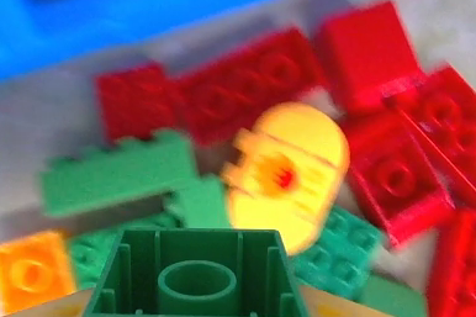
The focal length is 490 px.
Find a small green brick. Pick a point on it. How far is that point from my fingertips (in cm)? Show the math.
Where the fingertips would meet: pixel (195, 283), depth ≈ 9.5 cm
Small green brick: pixel (382, 295), depth ≈ 21.1 cm
Forward = object depth - fingertip depth = 21.1 - 9.5 = 11.6 cm
Right of the fingertips ≈ 8.4 cm
Down from the fingertips ≈ 4.2 cm
Distance = √(forward² + right² + down²) = √(11.6² + 8.4² + 4.2²) = 14.9 cm
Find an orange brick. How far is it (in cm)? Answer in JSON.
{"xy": [30, 268], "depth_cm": 20.8}
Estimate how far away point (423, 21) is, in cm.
24.0
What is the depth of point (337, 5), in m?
0.240
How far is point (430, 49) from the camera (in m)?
0.239
